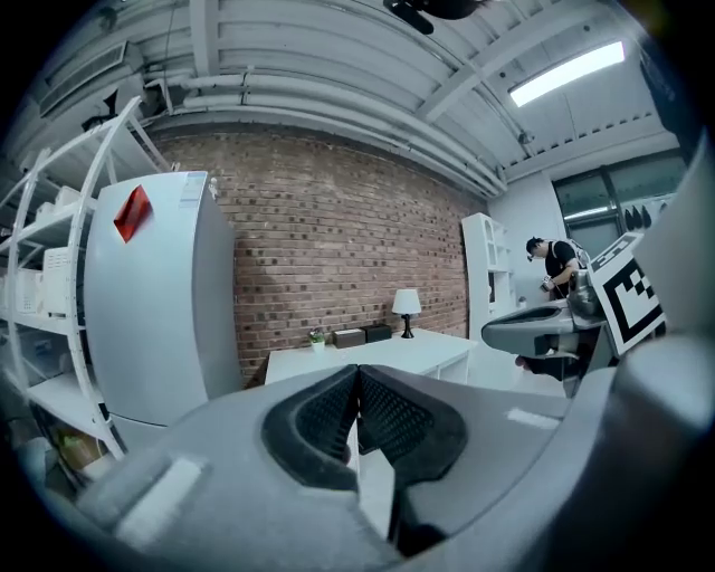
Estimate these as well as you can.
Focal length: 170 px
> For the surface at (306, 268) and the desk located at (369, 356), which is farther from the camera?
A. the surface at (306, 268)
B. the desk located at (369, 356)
A.
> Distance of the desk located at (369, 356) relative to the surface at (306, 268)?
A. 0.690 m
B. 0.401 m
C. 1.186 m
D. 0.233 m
A.
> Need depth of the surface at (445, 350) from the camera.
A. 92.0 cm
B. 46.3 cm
A.
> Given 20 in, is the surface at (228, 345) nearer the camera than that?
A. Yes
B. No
B.
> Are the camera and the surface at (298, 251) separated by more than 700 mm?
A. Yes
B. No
A.
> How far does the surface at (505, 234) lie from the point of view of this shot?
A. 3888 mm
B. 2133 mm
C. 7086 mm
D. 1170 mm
B.
